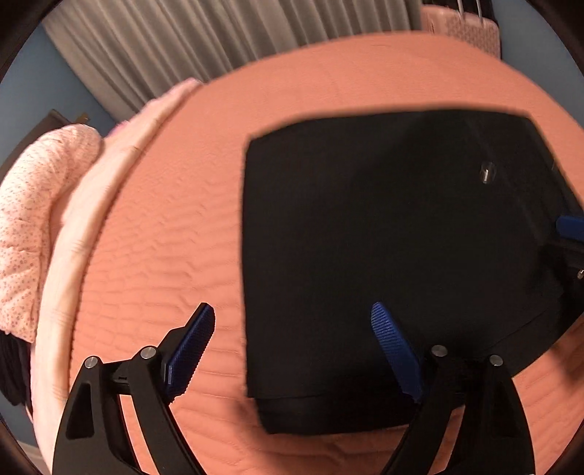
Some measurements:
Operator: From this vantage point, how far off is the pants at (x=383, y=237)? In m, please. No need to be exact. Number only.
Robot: 0.16
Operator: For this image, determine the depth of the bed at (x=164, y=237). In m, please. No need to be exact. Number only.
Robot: 0.26
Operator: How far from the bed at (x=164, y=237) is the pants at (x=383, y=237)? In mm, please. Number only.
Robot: 252
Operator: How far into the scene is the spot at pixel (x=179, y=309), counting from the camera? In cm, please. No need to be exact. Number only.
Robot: 20
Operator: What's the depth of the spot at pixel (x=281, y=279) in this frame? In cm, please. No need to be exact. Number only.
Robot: 18
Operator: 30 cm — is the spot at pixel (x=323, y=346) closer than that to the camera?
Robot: yes
